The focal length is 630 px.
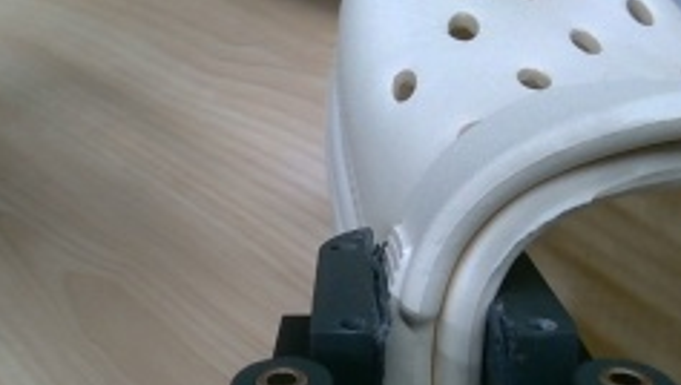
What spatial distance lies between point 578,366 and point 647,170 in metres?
0.027

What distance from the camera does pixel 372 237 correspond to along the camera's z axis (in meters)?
0.112

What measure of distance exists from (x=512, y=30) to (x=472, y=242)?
6.1cm

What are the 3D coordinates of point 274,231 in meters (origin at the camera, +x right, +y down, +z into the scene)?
(-0.025, 0.015, 0.240)

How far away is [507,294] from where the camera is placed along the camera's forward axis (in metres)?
0.082

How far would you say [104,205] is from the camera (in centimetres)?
27.5

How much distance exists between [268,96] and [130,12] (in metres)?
0.113

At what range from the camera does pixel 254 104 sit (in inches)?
10.95

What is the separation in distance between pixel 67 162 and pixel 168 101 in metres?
0.054

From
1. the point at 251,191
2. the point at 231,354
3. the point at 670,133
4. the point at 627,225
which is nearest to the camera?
the point at 670,133

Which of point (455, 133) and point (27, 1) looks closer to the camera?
point (455, 133)

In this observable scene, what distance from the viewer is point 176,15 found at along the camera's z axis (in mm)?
327

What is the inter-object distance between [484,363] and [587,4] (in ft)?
0.300

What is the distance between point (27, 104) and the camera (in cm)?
32.7

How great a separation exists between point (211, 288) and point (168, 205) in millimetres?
48

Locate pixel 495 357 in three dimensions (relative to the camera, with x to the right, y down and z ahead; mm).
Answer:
(20, 21, 77)

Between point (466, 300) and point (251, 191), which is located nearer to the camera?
point (466, 300)

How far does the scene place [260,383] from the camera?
7.0 centimetres

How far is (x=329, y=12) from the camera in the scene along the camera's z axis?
0.293 m

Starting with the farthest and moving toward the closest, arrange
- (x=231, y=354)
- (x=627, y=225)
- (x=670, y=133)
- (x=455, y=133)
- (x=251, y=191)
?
1. (x=251, y=191)
2. (x=231, y=354)
3. (x=627, y=225)
4. (x=455, y=133)
5. (x=670, y=133)

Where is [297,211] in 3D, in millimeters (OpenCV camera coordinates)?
(-16, 8, 242)

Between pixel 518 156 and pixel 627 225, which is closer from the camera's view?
pixel 518 156

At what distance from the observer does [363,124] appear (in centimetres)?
12.5
